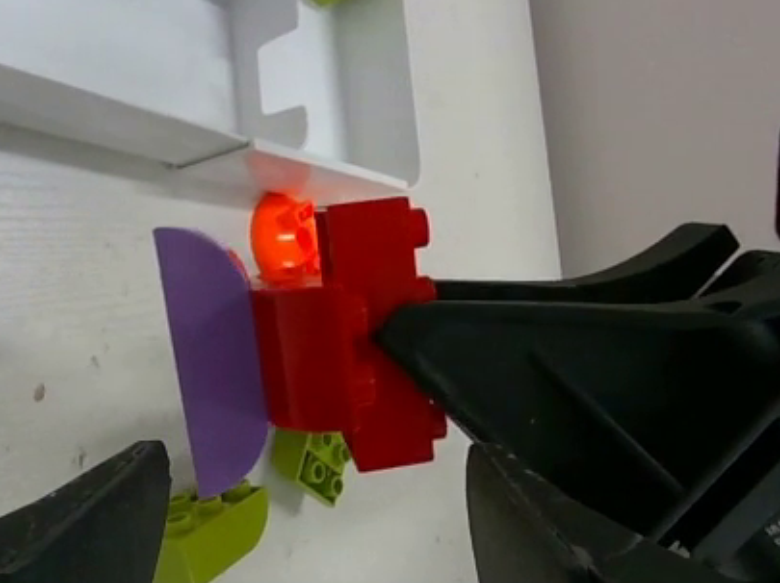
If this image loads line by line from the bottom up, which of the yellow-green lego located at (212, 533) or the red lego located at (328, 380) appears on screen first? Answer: the yellow-green lego
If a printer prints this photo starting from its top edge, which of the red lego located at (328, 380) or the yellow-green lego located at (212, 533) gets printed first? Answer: the red lego
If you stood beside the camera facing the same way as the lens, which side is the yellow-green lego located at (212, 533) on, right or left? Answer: left
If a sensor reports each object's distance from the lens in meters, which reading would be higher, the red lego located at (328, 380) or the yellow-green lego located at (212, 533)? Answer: the yellow-green lego
